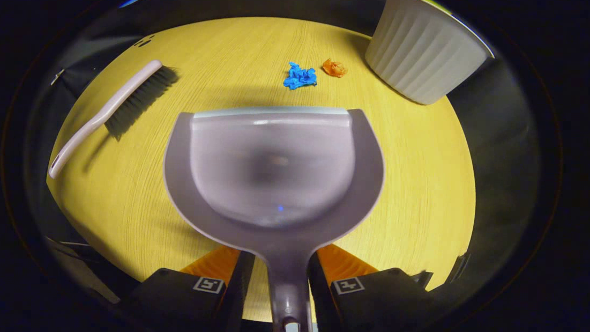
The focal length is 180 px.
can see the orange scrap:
1
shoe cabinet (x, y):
Shoe cabinet not visible
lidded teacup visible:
0
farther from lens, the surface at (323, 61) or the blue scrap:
The surface at (323, 61)
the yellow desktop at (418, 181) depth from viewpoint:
20.9 cm
